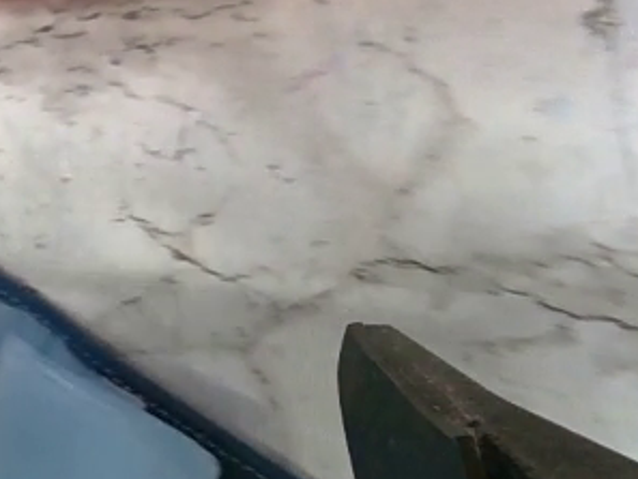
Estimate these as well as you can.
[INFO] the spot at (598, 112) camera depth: 16.4 centimetres
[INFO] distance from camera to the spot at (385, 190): 17.6 centimetres
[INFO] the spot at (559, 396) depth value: 17.9 centimetres
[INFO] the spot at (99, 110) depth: 18.7 centimetres
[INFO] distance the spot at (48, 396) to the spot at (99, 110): 6.2 centimetres
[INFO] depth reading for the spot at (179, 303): 19.4 centimetres
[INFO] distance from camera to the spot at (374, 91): 17.2 centimetres
